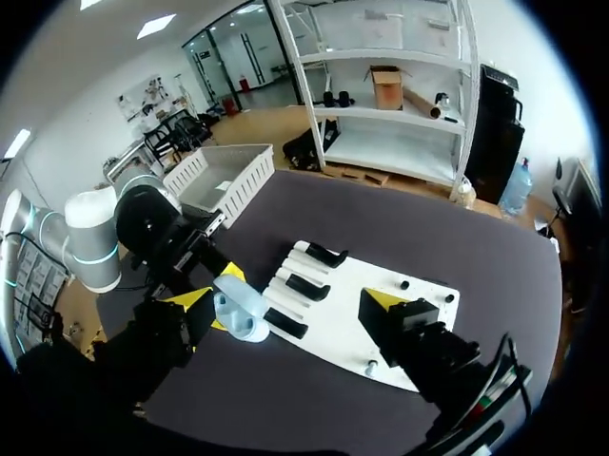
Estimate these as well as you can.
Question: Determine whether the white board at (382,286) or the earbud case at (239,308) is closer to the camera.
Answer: earbud case

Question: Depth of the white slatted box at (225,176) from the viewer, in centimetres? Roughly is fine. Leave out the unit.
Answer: 60

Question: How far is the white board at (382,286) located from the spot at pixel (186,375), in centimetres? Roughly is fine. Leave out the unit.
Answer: 36

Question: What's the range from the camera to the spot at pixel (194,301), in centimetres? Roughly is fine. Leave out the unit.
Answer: 8

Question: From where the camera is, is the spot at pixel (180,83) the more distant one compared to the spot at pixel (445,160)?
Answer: Yes

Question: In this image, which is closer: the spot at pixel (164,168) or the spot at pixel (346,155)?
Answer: spot at pixel (346,155)

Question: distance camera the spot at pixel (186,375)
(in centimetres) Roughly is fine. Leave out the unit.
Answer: 23

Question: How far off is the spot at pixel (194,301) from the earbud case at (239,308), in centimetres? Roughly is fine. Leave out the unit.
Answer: 6

